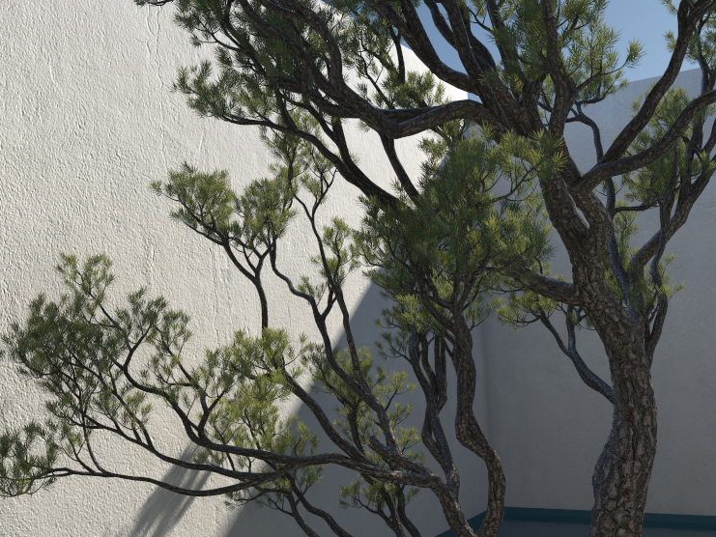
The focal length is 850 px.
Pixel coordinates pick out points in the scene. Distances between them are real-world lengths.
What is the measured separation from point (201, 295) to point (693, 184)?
6.37 ft

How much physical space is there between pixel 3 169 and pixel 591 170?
1.87 metres

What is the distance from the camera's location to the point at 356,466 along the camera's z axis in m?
2.69

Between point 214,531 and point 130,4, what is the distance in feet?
6.92

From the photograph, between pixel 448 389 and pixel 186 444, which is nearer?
pixel 186 444

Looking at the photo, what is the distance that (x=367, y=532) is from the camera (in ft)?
14.6

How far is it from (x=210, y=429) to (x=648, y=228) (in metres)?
3.23

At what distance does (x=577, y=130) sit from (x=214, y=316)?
3.11 metres

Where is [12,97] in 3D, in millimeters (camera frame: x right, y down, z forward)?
(-1132, -558, 2888)

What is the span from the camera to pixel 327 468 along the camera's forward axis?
4182mm

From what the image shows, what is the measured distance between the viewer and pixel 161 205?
11.2ft

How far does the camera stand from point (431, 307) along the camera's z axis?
2.32 meters

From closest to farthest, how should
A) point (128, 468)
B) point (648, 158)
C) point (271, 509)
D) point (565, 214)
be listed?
point (648, 158) < point (565, 214) < point (128, 468) < point (271, 509)

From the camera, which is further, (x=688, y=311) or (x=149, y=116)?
(x=688, y=311)

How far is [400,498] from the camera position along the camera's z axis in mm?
3312

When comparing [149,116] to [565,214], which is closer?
[565,214]

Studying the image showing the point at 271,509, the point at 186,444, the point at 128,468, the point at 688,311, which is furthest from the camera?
the point at 688,311

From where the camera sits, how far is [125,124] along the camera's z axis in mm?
3302

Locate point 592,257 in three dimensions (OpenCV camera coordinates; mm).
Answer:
(702, -33, 2544)

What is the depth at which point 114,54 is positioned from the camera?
3297mm

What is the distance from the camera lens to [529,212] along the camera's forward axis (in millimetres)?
3399

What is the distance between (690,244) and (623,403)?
9.85 feet

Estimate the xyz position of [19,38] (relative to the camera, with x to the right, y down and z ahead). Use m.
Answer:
(-1.12, -0.76, 2.94)
